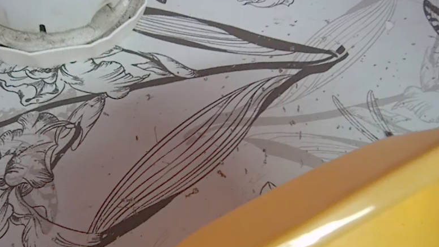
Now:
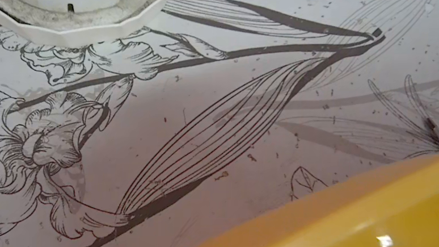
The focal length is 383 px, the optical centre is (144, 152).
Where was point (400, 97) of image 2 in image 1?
[362, 112]
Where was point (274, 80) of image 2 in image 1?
[243, 97]
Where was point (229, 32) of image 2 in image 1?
[199, 50]
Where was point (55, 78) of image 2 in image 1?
[27, 98]
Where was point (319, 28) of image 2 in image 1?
[285, 46]
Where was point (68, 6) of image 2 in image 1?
[40, 27]
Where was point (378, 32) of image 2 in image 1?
[342, 49]
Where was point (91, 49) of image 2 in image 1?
[63, 68]
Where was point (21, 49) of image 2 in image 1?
out of view
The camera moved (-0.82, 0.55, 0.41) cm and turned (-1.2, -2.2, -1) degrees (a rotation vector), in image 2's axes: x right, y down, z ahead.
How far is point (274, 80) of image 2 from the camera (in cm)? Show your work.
Match in image 1: (243, 97)
Lens distortion: small
Without the rotation = (243, 97) rotated by (1.2, 2.2, 1) degrees = (260, 90)
Disparity in x = 260 - 274 = -14 px
Pixels from centre = 260 - 144 = 116 px
Depth = (focal length * move right - pixels from centre * move ahead) / disparity = (383 * (-0.82) - 116 * 0.41) / (-14) = (-314.06 - 47.56) / (-14) = -361.62 / (-14) = 25.8 cm
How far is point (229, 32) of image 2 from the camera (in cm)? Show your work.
Match in image 1: (199, 50)
Lens distortion: small, but non-square pixels can throw off triangulation
Depth by eye: about 27.5 cm
